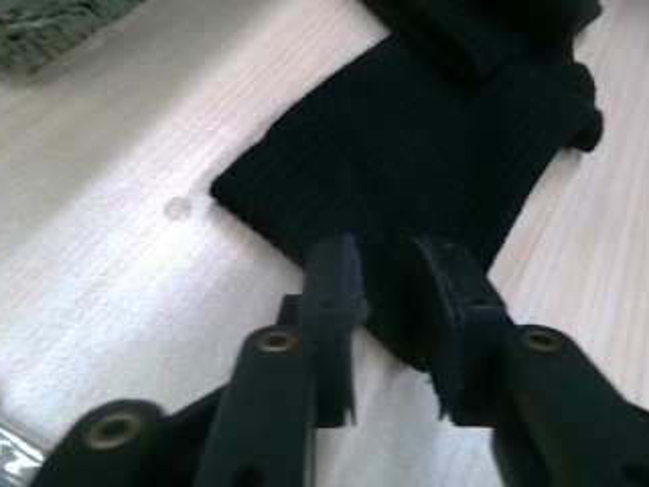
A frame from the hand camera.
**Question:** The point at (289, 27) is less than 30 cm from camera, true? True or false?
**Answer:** true

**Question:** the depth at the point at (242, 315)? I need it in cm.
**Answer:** Depth: 10.6 cm.

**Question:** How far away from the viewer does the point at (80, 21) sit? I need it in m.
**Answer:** That's 0.113 m.

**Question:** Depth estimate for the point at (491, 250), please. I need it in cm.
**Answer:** 11.4 cm, roughly.

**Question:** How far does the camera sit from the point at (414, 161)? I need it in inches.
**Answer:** Close to 4.7 in.

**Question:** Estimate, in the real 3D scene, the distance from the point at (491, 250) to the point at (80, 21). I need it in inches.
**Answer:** Just about 4.7 in.

